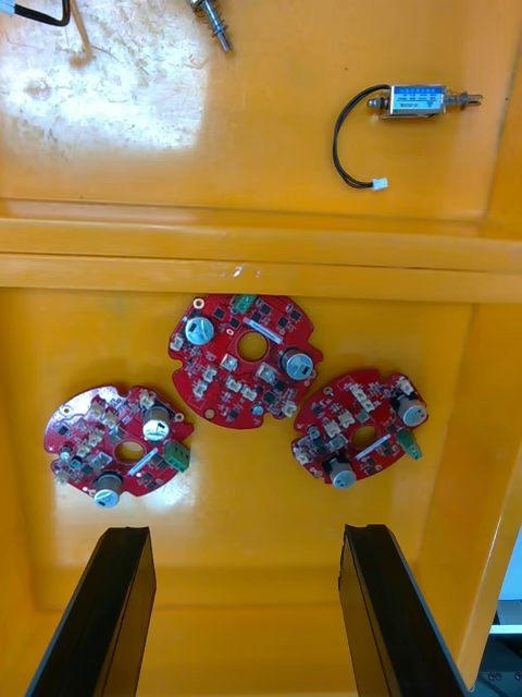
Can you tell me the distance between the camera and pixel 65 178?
23.5 cm

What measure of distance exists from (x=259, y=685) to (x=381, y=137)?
0.364 m

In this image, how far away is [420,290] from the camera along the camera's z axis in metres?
0.200

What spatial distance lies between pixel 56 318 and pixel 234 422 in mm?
127

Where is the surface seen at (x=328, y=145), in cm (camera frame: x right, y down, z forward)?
(4.4, -10.7, 23.7)

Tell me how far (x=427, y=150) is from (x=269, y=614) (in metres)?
0.354

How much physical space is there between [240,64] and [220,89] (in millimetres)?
16

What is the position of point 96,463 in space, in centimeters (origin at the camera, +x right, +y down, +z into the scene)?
(-10.2, 8.3, 28.1)

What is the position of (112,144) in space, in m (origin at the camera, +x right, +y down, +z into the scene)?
(-0.075, -0.105, 0.231)

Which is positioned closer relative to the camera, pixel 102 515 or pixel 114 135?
pixel 114 135

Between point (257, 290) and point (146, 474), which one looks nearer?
point (257, 290)

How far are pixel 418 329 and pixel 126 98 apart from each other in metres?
0.218

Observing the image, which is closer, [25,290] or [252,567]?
[25,290]

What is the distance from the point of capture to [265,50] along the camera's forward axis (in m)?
0.221

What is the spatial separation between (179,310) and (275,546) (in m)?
0.198

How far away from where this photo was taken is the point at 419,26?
0.221 meters

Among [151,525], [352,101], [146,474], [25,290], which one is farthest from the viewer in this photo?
[151,525]

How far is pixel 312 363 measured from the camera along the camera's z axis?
25.3cm

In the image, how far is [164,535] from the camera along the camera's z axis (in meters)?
0.317

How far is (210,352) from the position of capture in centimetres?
26.1

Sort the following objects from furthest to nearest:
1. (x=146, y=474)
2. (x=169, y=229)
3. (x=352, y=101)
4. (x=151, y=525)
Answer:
(x=151, y=525)
(x=146, y=474)
(x=352, y=101)
(x=169, y=229)

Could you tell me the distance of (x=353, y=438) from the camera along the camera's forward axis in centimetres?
29.4

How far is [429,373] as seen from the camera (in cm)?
28.6
